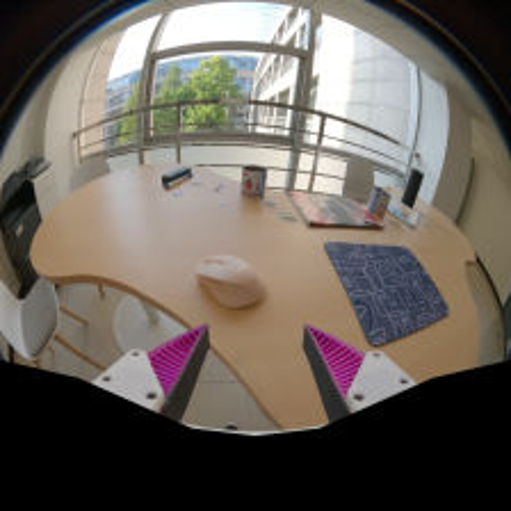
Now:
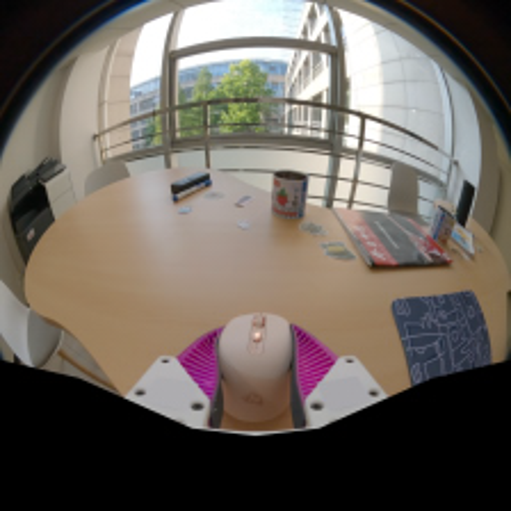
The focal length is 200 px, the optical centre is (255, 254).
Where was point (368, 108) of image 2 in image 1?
[333, 105]
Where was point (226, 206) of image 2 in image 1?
[207, 191]
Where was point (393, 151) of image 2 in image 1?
[353, 147]
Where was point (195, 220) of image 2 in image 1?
[186, 200]
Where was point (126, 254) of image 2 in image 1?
[138, 223]
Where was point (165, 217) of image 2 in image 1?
[162, 200]
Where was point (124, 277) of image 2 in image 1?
[142, 236]
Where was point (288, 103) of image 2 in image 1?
[254, 104]
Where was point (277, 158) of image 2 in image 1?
[239, 154]
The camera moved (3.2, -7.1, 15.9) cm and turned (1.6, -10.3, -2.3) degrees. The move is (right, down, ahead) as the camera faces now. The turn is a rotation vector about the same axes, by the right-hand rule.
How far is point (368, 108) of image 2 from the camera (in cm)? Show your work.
Match in image 1: (333, 105)
Lens distortion: too large to triangulate
Depth: about 116.3 cm
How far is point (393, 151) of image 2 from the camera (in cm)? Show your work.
Match in image 1: (353, 147)
Lens distortion: too large to triangulate
Depth: about 134.5 cm
